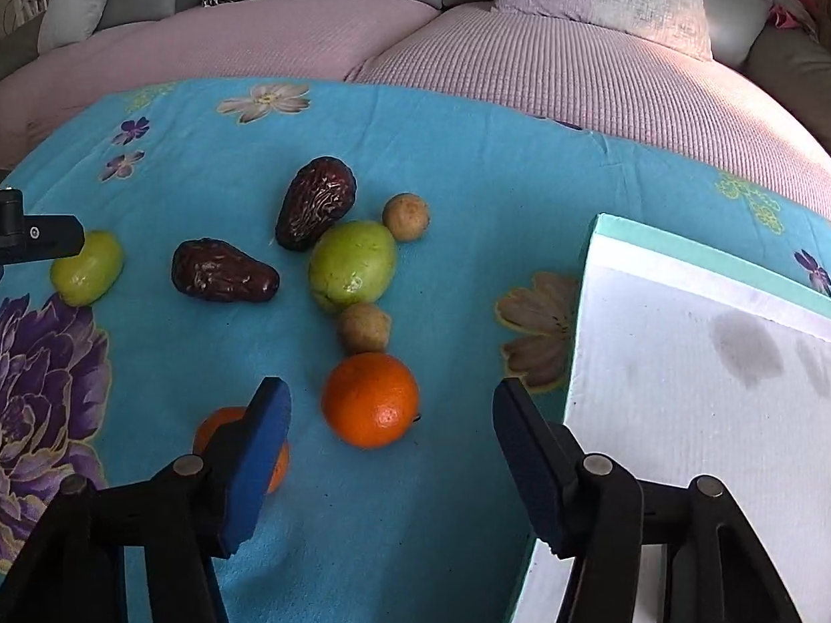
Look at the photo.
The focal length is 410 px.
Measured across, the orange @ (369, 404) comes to 3.5 centimetres.
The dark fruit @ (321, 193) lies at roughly 21.2 centimetres from the camera.
